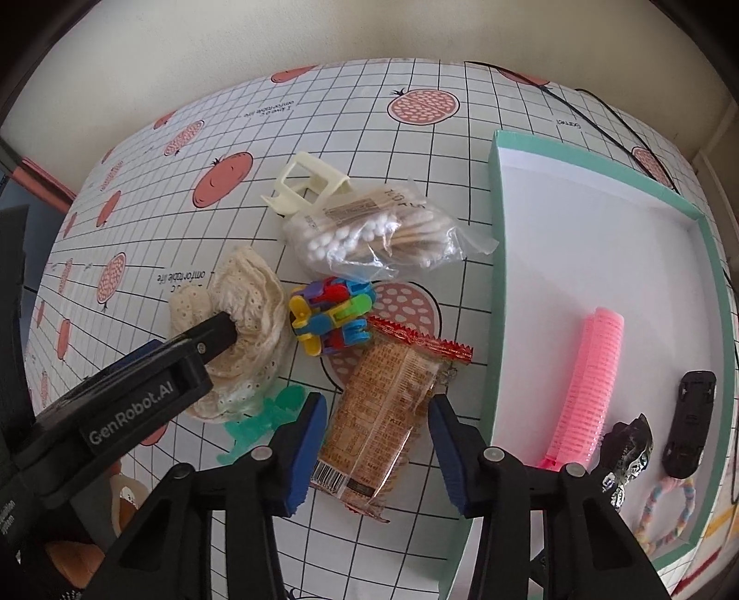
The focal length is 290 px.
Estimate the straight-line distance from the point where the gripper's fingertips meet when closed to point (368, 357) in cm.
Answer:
2.2

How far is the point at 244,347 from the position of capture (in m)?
0.130

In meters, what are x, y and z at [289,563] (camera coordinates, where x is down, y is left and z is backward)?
(0.152, 0.055, -0.128)

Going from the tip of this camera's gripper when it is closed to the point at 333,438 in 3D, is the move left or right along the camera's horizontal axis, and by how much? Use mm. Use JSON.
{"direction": "left", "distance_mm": 20}

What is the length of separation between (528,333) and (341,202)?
0.403 feet

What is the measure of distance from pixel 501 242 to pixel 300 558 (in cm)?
21.7

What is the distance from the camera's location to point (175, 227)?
209mm

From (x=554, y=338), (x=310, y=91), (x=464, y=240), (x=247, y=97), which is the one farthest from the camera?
(x=247, y=97)

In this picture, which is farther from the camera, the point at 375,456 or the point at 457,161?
the point at 457,161

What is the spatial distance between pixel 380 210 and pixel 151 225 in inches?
10.46

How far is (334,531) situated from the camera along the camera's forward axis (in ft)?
0.432

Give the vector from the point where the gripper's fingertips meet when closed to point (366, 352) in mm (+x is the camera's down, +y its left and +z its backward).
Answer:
(-24, 5, -2)

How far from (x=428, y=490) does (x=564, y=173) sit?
0.228m

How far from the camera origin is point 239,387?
0.429 ft

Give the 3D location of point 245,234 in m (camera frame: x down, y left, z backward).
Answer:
(-0.068, 0.095, -0.188)

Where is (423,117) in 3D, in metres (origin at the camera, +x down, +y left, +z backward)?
(-0.177, -0.041, -0.191)

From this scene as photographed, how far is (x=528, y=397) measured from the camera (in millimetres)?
131

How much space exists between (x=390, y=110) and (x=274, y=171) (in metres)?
0.116

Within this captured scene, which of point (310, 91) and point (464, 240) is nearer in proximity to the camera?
point (464, 240)

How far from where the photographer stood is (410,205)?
5.34 inches

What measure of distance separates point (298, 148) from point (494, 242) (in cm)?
18.7

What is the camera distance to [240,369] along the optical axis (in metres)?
0.129

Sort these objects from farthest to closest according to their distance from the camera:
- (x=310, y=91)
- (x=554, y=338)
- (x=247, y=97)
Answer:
(x=247, y=97) > (x=310, y=91) > (x=554, y=338)

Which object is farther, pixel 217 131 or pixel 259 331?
pixel 217 131

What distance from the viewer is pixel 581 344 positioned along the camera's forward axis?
12.1cm

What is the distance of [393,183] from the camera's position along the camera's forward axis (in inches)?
7.01

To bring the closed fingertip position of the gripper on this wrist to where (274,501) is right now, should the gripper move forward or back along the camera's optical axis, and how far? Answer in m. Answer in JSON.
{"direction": "back", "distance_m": 0.068}
